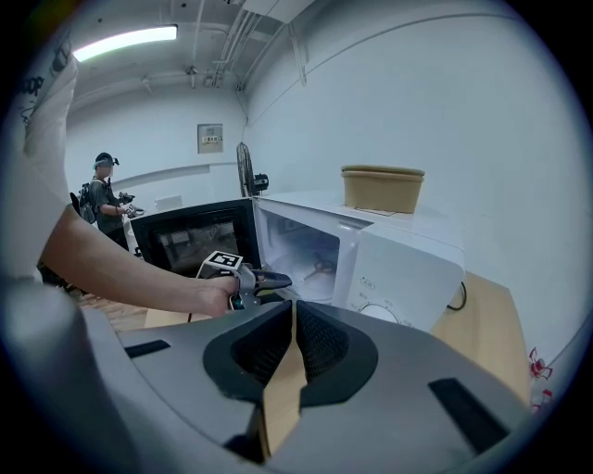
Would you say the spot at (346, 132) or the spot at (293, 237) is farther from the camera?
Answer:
spot at (346, 132)
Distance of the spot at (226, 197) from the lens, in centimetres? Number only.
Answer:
239.4
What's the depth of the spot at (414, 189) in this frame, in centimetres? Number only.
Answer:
13.7
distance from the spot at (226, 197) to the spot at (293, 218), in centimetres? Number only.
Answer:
255.5
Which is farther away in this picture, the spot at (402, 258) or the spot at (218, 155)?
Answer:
spot at (218, 155)
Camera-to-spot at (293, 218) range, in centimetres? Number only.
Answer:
24.5
